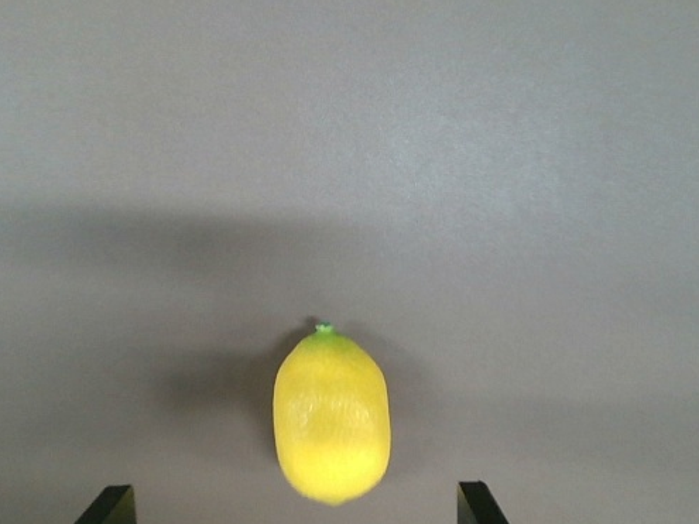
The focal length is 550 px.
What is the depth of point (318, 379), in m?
0.251
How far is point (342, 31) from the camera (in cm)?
27.7
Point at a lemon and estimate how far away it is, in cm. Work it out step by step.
Location: (332, 411)
Opposite edges: (323, 322), (338, 502)
Span in the image = √((338 - 323)² + (502 - 322)²) = 181 px
Actual span ≈ 8.8 cm
Depth = focal length · actual span / span in the image = 550 · 8.8 / 181 = 26.7 cm
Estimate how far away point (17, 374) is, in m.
0.309
